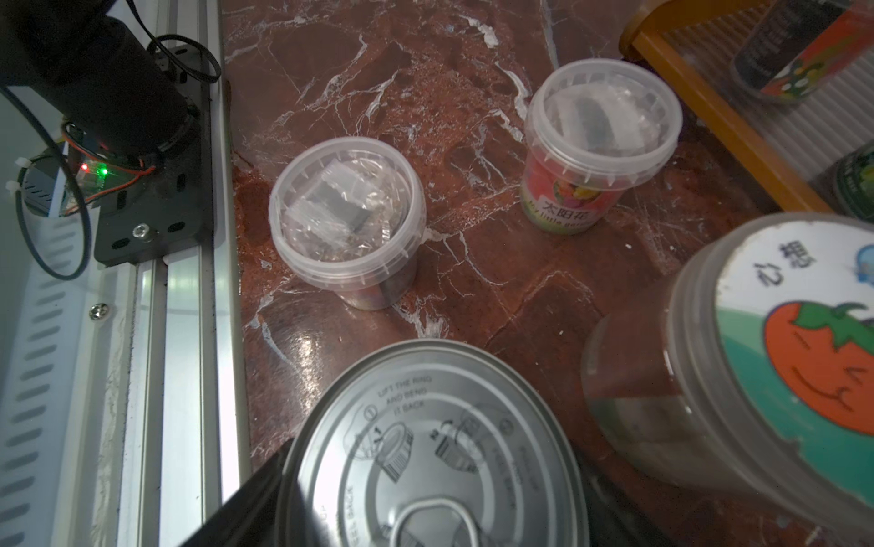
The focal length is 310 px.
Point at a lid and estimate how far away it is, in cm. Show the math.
Position in the image: (432, 456)
Edges: (295, 443), (567, 443)
Apparent size = 567 - 295 = 272 px
Real size ≈ 7.1 cm
Depth = focal length × real size / apparent size = 310 × 7.1 / 272 = 8.1 cm
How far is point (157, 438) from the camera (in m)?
0.161
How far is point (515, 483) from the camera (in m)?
0.075
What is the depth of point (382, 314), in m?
0.182
